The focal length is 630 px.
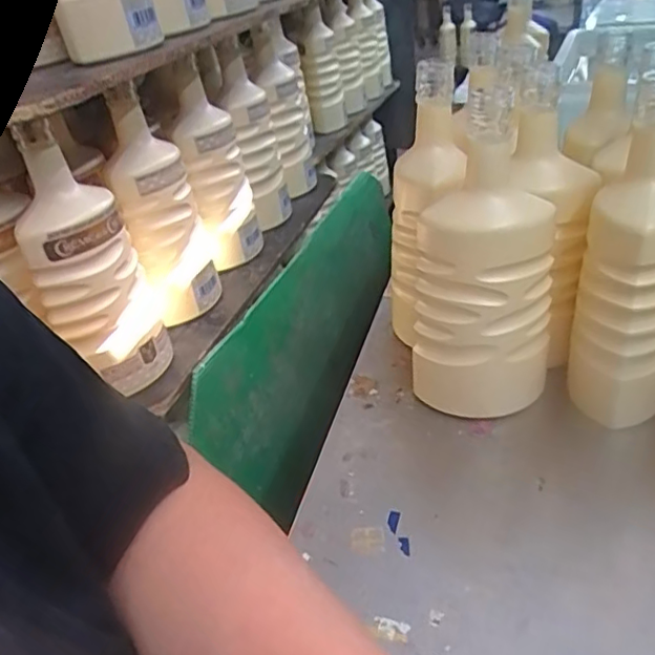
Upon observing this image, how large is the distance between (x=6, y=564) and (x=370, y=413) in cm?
36.2

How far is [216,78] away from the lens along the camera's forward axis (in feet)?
2.446

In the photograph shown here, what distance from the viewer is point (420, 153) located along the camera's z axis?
1.729ft

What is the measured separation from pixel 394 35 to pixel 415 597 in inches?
43.33

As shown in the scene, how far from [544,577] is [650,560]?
7.2cm

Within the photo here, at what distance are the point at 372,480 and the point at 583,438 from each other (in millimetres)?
177

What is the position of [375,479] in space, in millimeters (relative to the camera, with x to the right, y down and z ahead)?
(37, 116, 485)

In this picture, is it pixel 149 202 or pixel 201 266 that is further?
pixel 201 266

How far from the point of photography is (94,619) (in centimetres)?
25.6

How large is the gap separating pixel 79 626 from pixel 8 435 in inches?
3.19

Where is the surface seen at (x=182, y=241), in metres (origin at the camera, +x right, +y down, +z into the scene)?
(-0.147, -0.087, 0.640)

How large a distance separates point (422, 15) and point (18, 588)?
7.884ft

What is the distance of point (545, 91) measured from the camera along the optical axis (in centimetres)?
45.8

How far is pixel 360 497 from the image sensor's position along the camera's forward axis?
47.0 cm

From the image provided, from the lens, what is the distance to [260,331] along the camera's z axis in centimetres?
70.2

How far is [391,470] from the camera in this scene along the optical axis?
0.492m

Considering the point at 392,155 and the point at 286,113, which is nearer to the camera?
the point at 286,113

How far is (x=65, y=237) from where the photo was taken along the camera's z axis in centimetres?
49.3

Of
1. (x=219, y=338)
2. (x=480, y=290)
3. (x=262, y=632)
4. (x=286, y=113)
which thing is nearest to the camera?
(x=262, y=632)

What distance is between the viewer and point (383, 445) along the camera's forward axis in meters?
0.514

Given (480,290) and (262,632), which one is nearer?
(262,632)

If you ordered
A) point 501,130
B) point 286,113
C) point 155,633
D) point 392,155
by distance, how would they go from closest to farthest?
point 155,633, point 501,130, point 286,113, point 392,155

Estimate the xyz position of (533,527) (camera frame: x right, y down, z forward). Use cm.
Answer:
(14.3, 13.9, 43.9)
